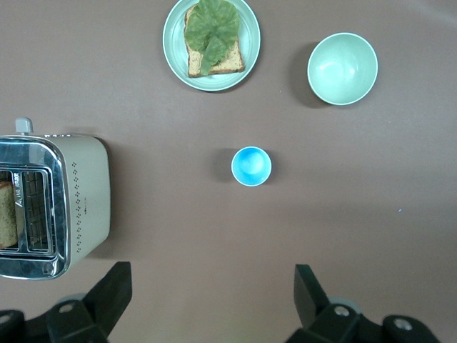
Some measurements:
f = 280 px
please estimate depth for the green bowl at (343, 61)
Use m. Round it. 0.57m
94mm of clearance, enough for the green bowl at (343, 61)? Nope
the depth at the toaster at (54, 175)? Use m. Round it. 0.45m
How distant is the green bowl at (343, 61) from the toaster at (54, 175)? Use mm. 588mm
